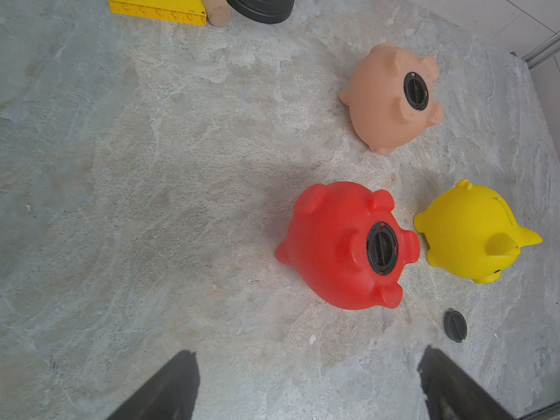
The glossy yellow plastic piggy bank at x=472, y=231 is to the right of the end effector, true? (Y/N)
Y

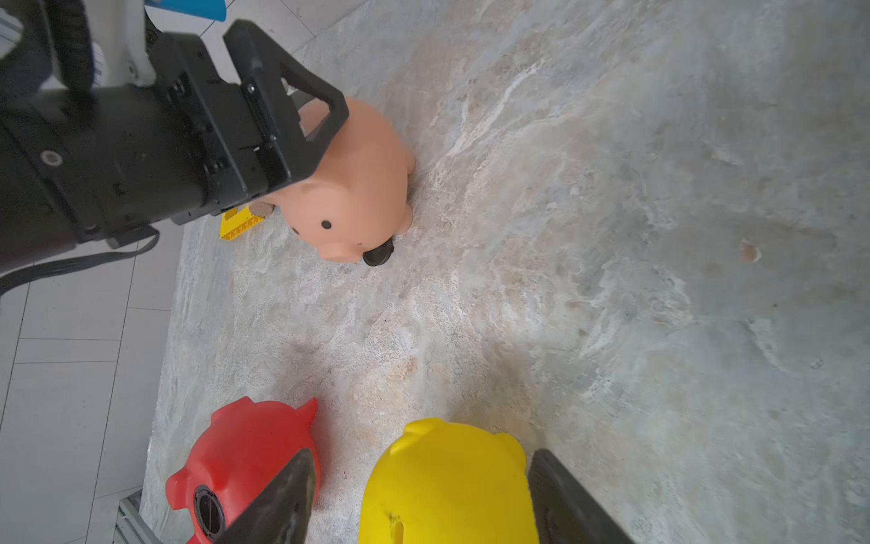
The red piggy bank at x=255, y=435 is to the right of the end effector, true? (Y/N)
N

